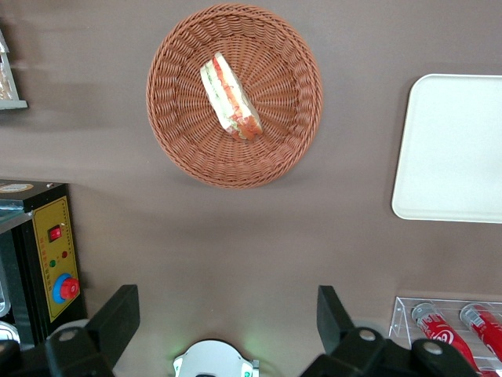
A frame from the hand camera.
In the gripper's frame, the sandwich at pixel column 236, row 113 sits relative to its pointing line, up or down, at 11.9 centimeters up.
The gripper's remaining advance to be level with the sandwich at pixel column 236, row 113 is 29.9 centimeters.
